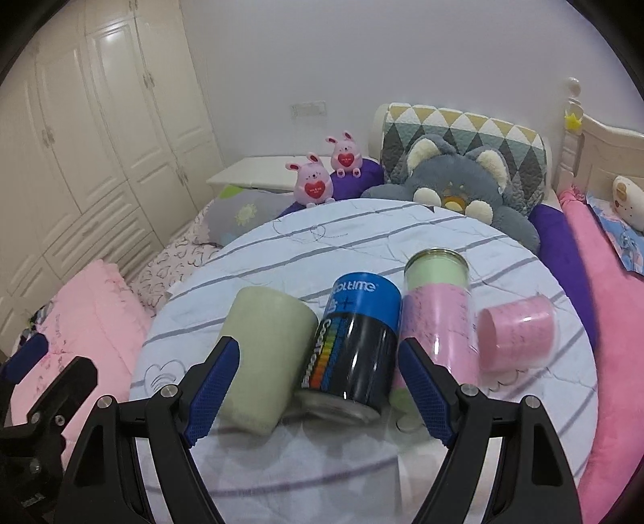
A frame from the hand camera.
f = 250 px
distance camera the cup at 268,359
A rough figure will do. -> Depth: 0.17 m.
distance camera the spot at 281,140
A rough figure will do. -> Depth: 1.37 m.
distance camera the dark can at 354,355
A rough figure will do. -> Depth: 0.16 m.
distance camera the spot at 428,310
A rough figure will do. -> Depth: 0.17 m.
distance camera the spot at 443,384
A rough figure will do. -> Depth: 0.08 m.
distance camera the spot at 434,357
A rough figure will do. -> Depth: 0.14 m.
